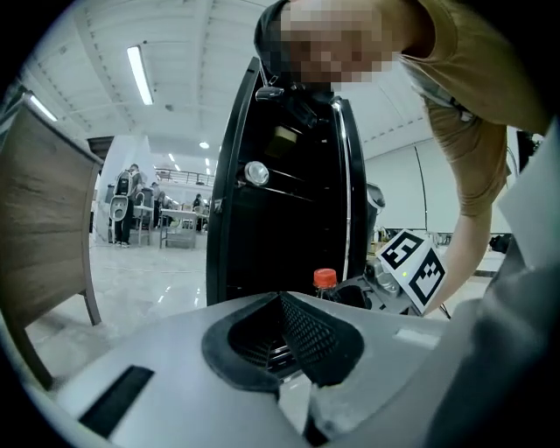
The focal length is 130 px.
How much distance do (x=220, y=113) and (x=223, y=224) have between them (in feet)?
10.876

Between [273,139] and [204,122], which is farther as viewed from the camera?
[204,122]

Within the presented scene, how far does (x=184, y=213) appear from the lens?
7.549 ft

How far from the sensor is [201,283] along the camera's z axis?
3.410 ft

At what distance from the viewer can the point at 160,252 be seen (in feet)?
5.844

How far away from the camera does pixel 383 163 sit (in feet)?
8.651

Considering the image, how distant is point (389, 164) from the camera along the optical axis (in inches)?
98.81

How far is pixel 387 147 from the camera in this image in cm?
238.5

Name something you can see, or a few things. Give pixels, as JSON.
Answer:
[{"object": "wooden panel", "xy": [44, 228]}, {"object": "black fridge", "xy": [289, 193]}]

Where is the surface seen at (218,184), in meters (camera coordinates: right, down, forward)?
(-0.109, -0.071, 0.213)

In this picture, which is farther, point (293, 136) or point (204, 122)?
point (204, 122)

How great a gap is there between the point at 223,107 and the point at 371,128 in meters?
3.239

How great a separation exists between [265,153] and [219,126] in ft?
10.461

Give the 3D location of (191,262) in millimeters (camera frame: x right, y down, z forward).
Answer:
(-1261, 529, 1619)

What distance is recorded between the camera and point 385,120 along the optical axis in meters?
1.906

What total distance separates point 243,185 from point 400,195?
11.818ft

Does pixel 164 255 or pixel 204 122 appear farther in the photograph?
pixel 204 122

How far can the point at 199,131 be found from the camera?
2.626 meters
